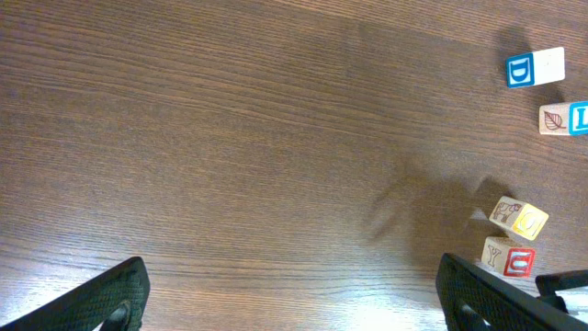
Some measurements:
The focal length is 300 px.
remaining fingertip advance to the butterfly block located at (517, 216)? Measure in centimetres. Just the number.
17
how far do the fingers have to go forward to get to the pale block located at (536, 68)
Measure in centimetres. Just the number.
21
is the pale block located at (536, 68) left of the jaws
nope
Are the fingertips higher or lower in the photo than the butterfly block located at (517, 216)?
lower
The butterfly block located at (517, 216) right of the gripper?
yep
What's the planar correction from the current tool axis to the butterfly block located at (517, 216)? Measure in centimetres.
right 22; down 10
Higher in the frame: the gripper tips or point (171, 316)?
the gripper tips
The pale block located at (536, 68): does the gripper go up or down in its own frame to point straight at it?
up
